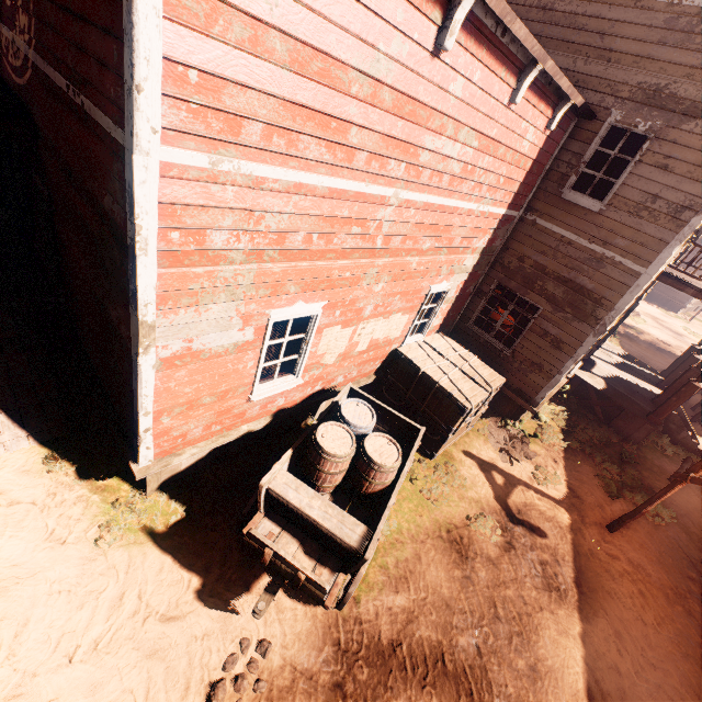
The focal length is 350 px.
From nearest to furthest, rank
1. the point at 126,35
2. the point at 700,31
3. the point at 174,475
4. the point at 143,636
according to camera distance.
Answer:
the point at 126,35 < the point at 143,636 < the point at 174,475 < the point at 700,31

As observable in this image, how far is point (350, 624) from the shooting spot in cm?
505

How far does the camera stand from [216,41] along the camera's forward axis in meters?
2.55

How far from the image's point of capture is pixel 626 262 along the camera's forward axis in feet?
24.4

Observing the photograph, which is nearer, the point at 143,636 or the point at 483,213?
the point at 143,636

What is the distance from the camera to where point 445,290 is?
7953 mm

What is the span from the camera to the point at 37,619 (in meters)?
4.09

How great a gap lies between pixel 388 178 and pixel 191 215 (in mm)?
2614

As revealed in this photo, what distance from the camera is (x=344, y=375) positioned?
24.0 feet

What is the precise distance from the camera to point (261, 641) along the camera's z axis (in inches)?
179

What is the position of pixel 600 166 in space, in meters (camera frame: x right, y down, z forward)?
(6.02, -4.46, 8.47)

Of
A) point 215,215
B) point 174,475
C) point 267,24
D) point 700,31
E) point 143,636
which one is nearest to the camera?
point 267,24

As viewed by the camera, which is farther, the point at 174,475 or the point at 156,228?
the point at 174,475

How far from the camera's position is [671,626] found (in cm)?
672

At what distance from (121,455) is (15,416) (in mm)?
1682

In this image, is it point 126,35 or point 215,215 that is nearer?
point 126,35

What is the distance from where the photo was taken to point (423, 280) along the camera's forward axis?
704 cm

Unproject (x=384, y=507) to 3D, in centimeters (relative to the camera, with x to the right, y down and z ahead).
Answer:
(48, 222, 498)

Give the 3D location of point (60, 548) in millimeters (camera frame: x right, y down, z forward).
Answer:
(-3839, 2620, 4645)

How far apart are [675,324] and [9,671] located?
40.2 metres

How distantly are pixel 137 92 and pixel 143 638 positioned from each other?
18.6 feet

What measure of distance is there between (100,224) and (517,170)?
6.98m

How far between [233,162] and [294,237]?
3.72 feet
